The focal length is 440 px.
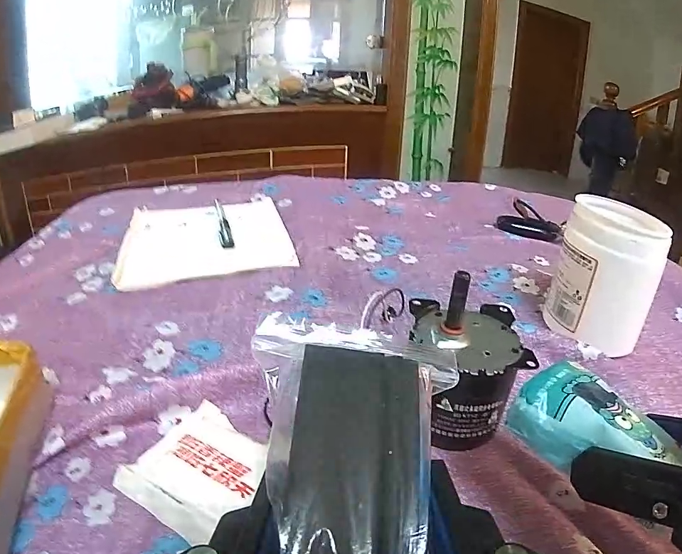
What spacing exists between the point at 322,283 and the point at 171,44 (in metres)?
1.156

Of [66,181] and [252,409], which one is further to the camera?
[66,181]

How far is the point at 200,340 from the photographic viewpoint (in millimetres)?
291

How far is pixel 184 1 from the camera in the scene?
1058 mm

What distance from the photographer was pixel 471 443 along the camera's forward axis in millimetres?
208

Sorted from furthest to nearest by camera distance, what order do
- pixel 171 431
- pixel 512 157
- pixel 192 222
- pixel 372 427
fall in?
pixel 512 157 > pixel 192 222 > pixel 171 431 > pixel 372 427

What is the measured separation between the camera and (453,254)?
44.3 cm

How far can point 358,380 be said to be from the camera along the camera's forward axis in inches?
4.66

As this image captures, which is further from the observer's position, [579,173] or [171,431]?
[579,173]

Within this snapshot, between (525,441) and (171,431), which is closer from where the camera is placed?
(525,441)

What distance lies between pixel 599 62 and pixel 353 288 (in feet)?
16.952

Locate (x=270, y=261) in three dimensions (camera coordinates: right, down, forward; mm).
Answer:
(-64, -15, 399)

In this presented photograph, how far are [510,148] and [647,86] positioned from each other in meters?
1.898

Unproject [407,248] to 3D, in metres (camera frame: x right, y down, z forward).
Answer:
(0.068, -0.030, 0.450)

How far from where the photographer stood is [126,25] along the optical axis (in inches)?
42.40

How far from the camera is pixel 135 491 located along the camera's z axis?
175 millimetres

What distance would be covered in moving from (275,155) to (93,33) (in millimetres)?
780

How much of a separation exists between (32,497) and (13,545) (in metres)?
0.031

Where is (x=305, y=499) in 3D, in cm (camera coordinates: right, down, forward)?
(-0.8, 5.0, 9.0)

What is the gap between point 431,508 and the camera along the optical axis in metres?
0.093

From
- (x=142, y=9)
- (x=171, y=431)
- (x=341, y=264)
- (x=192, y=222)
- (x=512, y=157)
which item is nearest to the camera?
(x=171, y=431)

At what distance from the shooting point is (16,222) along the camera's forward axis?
3.644 ft

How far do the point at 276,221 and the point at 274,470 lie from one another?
0.404m
